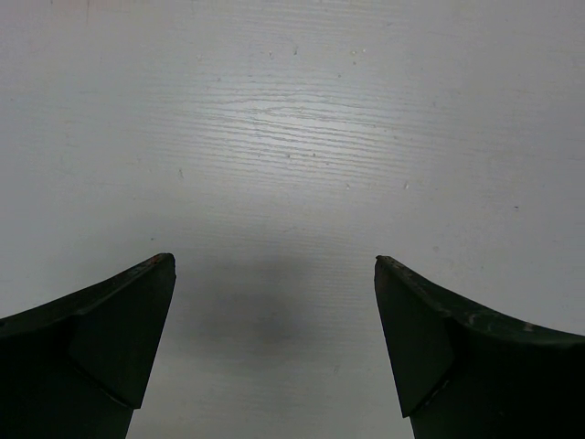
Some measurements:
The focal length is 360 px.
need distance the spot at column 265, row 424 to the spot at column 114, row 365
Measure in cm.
Looks like 22.2 centimetres.
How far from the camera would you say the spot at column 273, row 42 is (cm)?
It's about 25.4 centimetres away.
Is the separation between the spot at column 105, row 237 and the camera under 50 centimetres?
yes
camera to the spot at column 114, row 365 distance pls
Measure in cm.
Maybe 10.1 centimetres.
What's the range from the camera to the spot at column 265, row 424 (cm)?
The depth is 28.4 centimetres.
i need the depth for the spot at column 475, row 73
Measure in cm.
I'd estimate 26.3 centimetres.
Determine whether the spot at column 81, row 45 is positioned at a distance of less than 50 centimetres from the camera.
yes
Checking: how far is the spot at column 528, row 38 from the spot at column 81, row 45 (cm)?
Just about 32.3 centimetres.
